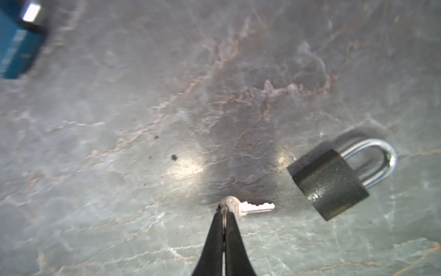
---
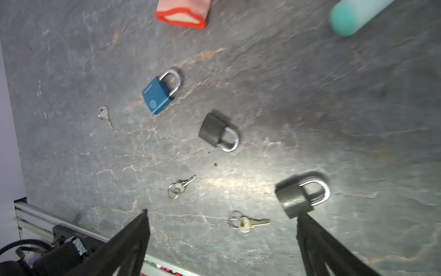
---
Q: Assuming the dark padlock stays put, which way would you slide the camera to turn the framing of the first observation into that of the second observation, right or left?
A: right
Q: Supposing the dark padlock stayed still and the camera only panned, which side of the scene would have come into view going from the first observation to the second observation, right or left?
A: right
